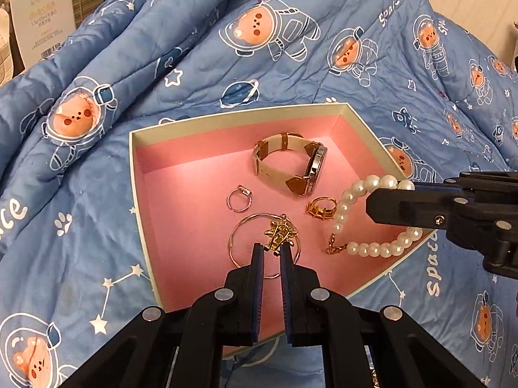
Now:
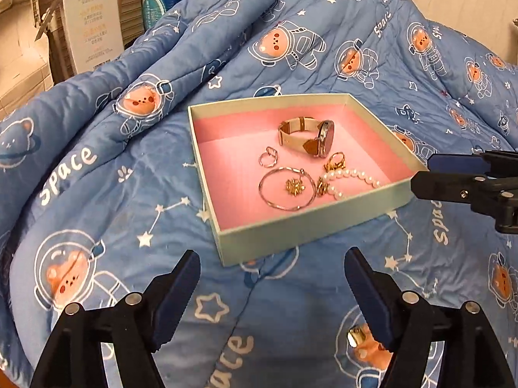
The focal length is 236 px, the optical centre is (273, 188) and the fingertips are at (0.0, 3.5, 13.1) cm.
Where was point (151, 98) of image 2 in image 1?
[88, 112]
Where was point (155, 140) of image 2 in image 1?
[96, 169]
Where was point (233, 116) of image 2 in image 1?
[192, 138]
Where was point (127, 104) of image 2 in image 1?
[58, 123]
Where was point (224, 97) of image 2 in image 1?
[184, 97]
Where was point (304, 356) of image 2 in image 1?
out of view
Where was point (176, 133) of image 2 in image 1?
[121, 156]
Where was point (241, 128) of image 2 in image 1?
[204, 151]
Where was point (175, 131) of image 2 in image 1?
[119, 153]
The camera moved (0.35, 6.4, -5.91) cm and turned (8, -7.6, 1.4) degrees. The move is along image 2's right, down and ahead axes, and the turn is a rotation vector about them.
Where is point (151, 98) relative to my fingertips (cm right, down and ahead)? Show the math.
Match in image 1: (88, 112)
Lens distortion: noticeable, but triangulation still works here
Without the rotation = (88, 112) rotated by (-8, 7.6, -1.4) degrees = (137, 156)
Disparity in y = 156 - 98 = 58 px
Pixels from centre = 156 - 188 = -32 px
Depth = (focal length * move down - pixels from centre * move ahead) / disparity = (236 * 6.4 - (-32) * (-5.91)) / 58 = (1510.4 - 189.12) / 58 = 1321.28 / 58 = 22.8 cm
Right of the camera ~ -13.7 cm
Down from the camera ~ -10.2 cm
Offset = (right, down, depth) - fingertips = (-13.7, -10.2, 22.8) - (0.0, 3.5, 13.1) = (-13.7, -13.7, 9.7) cm
Would closing now pinch that exact spot? no
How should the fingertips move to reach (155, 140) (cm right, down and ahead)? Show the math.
Match in image 1: (96, 169)
Lens distortion: noticeable, but triangulation still works here
Without the rotation = (96, 169) rotated by (-8, 7.6, -1.4) degrees = (141, 206)
Disparity in y = 206 - 140 = 66 px
Pixels from centre = 206 - 188 = 18 px
Depth = (focal length * move down - pixels from centre * move ahead) / disparity = (236 * 6.4 - 18 * (-5.91)) / 66 = (1510.4 - (-106.38)) / 66 = 1616.78 / 66 = 24.5 cm
Right of the camera ~ -13.6 cm
Down from the camera ~ -5.6 cm
Offset = (right, down, depth) - fingertips = (-13.6, -5.6, 24.5) - (0.0, 3.5, 13.1) = (-13.6, -9.1, 11.4) cm
Would closing now pinch that exact spot? no
